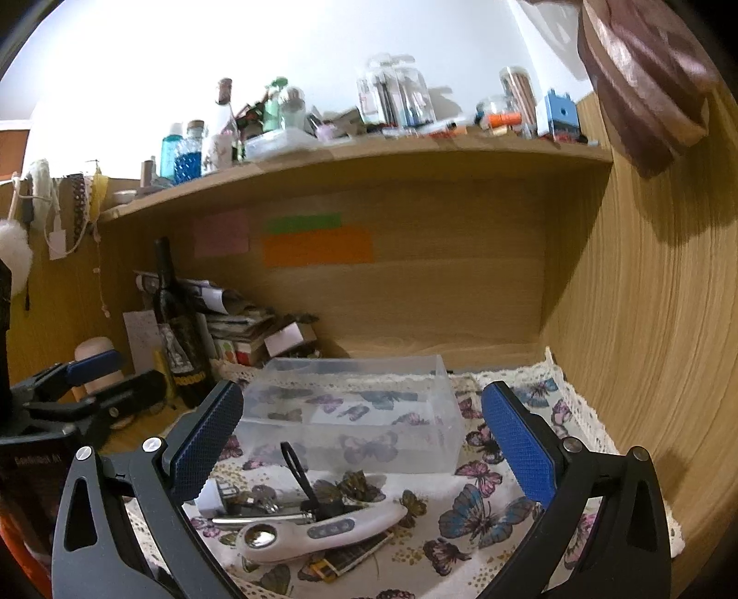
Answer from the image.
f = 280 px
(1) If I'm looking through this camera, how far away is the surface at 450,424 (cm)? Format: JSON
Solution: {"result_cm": 25.0}
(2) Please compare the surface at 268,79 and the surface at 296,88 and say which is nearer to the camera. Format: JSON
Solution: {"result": "surface at 296,88"}
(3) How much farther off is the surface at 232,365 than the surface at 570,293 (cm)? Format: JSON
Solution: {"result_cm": 11.2}
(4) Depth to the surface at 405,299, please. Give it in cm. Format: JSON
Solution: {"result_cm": 50.3}
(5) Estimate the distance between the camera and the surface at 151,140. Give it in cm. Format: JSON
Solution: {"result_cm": 50.6}
